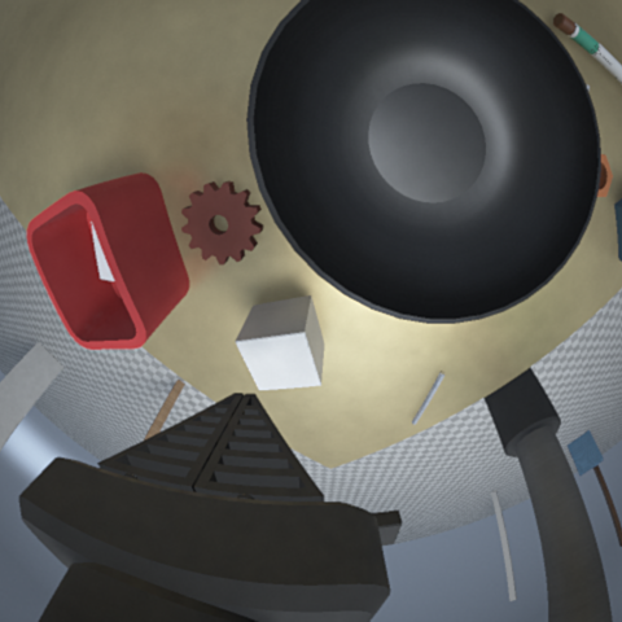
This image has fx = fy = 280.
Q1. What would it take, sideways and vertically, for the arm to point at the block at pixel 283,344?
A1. Go 0.6 inches to the right and 0.7 inches up.

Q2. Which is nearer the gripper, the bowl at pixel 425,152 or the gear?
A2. That would be the gear.

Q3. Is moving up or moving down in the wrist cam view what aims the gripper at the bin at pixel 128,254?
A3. The answer is up.

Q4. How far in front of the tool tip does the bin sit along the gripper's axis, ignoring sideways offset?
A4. About 0.8 inches, forward only.

